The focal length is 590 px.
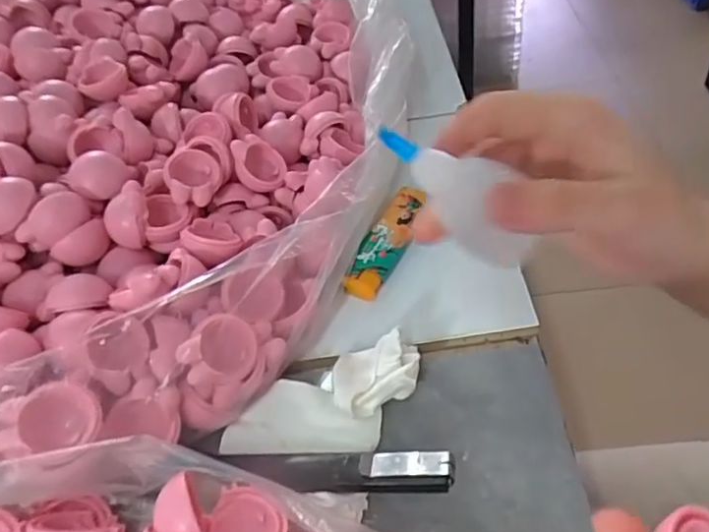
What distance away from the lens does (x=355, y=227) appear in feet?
1.011

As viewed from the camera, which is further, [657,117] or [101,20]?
[657,117]

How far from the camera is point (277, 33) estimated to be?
413 millimetres

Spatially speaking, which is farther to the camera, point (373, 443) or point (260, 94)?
point (260, 94)

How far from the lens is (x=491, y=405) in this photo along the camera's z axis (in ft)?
0.863

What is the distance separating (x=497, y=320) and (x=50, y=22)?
38.4cm

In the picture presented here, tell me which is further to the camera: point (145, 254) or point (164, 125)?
point (164, 125)

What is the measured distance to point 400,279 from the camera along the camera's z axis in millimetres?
310

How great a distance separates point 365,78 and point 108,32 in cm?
18.0

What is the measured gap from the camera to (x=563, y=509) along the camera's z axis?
0.229 metres

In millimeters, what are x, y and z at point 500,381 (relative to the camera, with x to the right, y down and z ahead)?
(67, 53, 271)

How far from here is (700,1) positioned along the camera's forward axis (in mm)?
1972

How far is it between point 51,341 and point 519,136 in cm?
21.6

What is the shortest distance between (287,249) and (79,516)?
0.439 ft

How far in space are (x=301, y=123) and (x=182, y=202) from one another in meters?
0.095

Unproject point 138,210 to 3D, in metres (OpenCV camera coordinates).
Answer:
(-0.105, -0.027, 0.293)

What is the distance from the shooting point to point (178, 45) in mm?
397

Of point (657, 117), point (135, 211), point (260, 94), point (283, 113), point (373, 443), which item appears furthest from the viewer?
point (657, 117)

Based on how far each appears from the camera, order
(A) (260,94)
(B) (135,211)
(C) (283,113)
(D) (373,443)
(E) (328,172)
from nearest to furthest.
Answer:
(D) (373,443) < (B) (135,211) < (E) (328,172) < (C) (283,113) < (A) (260,94)

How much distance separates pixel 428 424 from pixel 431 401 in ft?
0.037

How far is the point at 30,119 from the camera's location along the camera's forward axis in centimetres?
33.0

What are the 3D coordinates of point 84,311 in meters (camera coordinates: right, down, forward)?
(-0.121, 0.020, 0.272)

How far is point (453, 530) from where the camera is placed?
230 millimetres
